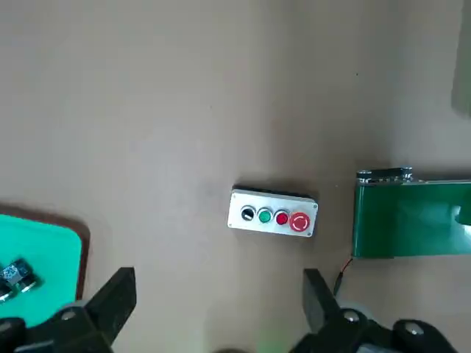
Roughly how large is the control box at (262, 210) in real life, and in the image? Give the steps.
Physical size ≈ 16.9 cm
Edge pixels: (230, 207), (315, 217)
Size in pixels = √((315 − 230)² + (217 − 207)²) = 86 px
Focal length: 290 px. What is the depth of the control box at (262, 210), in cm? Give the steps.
Depth = focal length × physical size / size in pixels = 290 × 16.9 / 86 = 57.0 cm
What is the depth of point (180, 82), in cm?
57.1
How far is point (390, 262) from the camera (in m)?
0.66
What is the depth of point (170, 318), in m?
0.68
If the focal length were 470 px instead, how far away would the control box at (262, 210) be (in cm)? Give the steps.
Depth = focal length × physical size / size in pixels = 470 × 16.9 / 86 = 92.4 cm
